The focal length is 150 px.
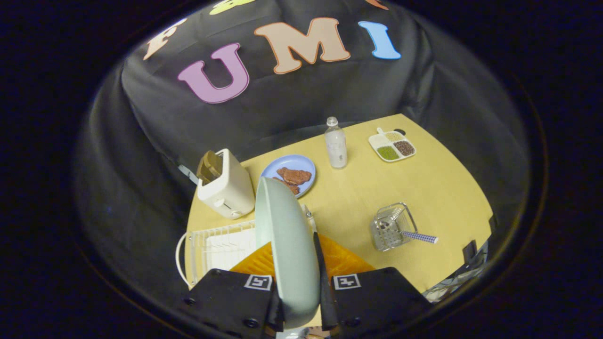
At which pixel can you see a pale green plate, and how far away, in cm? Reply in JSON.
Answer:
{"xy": [285, 240], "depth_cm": 8.0}

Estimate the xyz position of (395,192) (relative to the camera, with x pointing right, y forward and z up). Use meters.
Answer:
(0.262, 0.388, -0.055)

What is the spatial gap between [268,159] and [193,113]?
457 mm

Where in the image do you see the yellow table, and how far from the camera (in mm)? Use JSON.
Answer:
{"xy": [424, 189], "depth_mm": 366}

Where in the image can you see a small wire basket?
(391, 227)

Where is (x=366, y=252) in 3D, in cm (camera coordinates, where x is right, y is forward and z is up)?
(14.5, 30.1, -20.7)

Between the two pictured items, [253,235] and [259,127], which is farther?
[259,127]

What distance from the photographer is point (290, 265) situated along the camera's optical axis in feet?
0.23

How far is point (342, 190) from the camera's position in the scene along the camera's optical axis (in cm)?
43.6

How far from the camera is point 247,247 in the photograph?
36.9cm

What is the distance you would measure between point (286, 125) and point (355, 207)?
0.54 metres

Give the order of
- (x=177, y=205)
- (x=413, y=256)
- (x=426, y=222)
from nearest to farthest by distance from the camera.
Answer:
(x=413, y=256) → (x=426, y=222) → (x=177, y=205)

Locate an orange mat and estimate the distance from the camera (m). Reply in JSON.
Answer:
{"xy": [339, 258], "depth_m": 0.092}

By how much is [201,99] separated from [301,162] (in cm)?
55.6

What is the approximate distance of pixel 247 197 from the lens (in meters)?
0.43

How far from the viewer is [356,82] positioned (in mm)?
541

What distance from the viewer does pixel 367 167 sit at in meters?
0.47

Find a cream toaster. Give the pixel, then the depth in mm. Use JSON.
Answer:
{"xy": [225, 185], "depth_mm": 363}

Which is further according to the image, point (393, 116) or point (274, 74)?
point (393, 116)

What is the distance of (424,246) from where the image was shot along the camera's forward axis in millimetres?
259

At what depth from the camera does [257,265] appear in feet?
0.27

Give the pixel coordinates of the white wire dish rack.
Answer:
[214, 245]

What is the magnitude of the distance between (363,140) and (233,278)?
61.4 cm
